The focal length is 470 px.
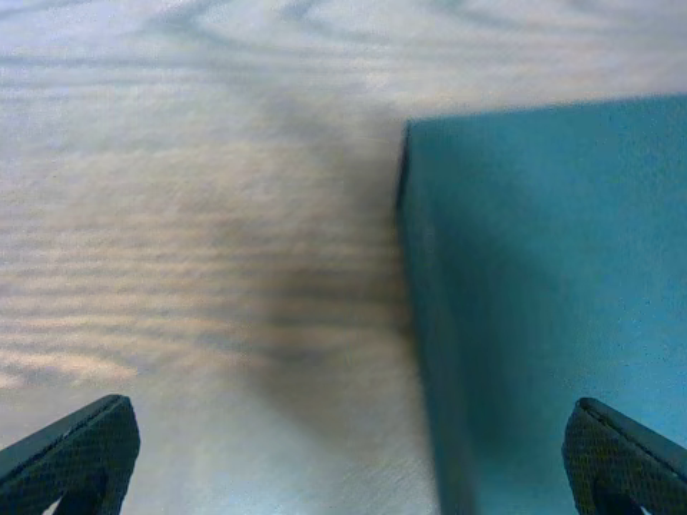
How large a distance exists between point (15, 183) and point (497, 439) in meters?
0.306

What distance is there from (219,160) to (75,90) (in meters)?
0.119

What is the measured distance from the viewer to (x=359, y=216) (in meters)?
0.272

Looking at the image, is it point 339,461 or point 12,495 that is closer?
point 12,495

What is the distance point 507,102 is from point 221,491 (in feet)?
0.920

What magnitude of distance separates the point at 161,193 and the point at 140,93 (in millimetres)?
81

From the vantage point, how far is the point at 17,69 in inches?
12.67

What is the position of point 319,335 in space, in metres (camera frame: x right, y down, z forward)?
(-0.012, 0.041, 0.246)

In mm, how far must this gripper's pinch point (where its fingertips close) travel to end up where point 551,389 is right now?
90

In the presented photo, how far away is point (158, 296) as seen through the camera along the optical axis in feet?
0.841

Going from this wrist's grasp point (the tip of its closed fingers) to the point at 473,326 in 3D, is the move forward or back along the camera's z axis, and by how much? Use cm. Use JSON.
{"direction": "forward", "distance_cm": 6.7}

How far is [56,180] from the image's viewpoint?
0.286 metres

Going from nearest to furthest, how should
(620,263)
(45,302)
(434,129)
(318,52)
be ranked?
(620,263)
(434,129)
(45,302)
(318,52)

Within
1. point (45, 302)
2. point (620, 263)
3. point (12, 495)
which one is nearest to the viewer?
point (12, 495)

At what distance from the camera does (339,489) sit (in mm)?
218

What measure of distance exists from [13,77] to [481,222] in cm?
33.3

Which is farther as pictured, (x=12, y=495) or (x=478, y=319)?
(x=478, y=319)

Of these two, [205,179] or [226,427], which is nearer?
[226,427]

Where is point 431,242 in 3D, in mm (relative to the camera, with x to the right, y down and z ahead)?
(33, -6, 176)

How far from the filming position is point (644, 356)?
15.4 centimetres

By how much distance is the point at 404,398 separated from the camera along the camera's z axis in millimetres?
233

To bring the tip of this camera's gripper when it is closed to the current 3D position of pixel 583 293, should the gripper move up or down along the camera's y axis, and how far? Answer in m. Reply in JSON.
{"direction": "up", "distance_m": 0.021}

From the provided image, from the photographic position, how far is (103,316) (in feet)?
0.829

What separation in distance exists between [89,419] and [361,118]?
0.253m

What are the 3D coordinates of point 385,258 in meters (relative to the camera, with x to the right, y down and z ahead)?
(0.024, 0.000, 0.262)

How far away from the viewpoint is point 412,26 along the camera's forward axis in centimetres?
32.8

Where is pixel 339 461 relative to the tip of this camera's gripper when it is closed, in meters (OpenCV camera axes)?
(-0.002, 0.064, 0.128)
